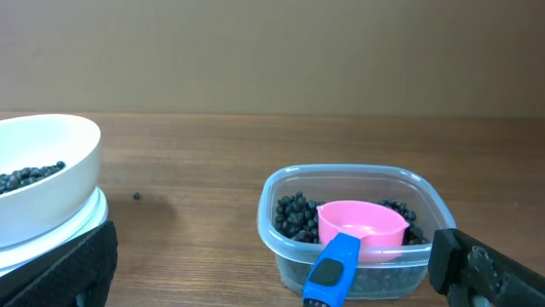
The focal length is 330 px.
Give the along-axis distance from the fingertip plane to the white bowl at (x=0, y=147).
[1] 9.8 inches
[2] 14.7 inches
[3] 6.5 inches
1
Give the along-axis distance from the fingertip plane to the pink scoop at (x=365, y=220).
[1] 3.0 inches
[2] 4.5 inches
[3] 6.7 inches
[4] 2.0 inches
3
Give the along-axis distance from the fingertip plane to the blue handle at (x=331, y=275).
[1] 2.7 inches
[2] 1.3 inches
1
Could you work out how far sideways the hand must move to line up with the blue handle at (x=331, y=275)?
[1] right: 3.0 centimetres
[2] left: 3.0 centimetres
1
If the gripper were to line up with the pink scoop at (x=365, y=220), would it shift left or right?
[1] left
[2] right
2
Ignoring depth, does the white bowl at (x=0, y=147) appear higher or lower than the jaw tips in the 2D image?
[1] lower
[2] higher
2
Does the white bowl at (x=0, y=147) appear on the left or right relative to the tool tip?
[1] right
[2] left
2
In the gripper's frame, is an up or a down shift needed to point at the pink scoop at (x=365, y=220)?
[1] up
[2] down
2
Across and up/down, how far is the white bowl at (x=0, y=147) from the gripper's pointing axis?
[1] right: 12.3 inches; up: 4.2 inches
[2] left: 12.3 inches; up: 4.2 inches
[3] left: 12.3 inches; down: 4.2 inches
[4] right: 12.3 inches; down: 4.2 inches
3
